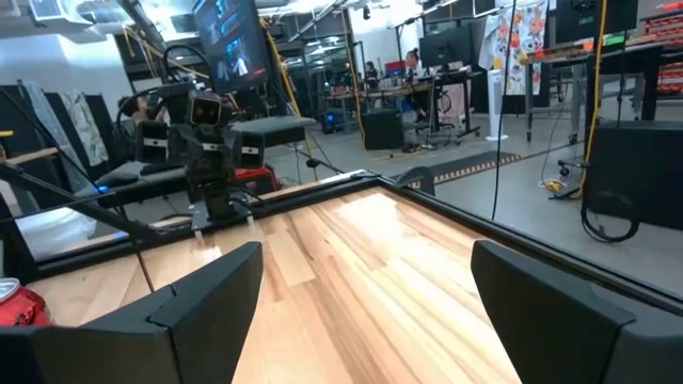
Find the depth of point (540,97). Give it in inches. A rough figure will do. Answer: 181 inches.
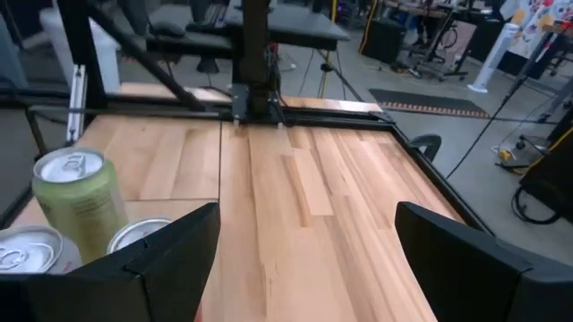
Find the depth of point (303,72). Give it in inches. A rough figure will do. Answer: 141 inches.
